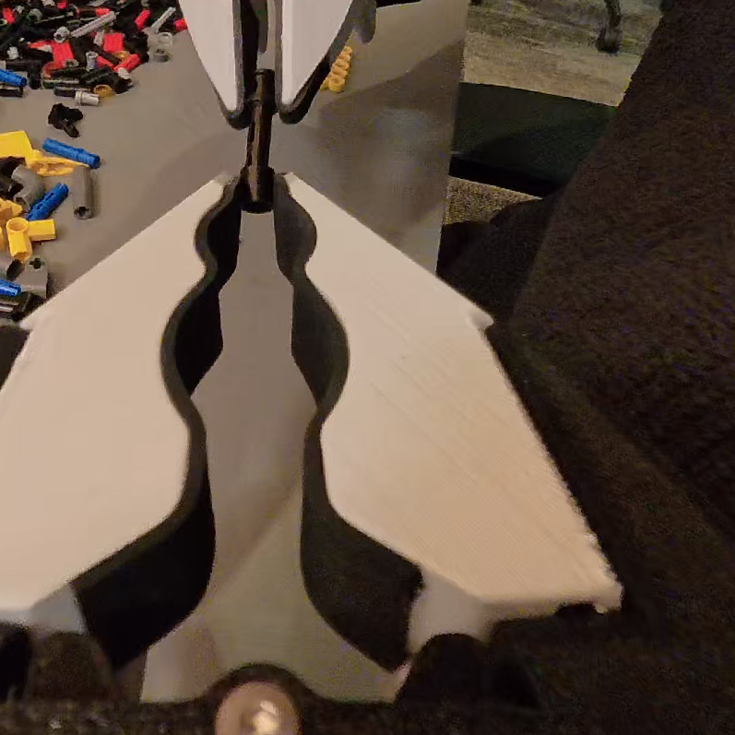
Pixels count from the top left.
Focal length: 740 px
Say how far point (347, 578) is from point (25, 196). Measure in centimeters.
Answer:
22.0 cm
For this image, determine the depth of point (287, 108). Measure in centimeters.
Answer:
14.8 cm
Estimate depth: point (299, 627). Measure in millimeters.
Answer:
187 mm
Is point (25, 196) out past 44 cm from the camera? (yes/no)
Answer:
No
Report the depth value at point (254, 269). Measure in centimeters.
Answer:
25.5 cm
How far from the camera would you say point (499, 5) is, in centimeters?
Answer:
207.4 cm
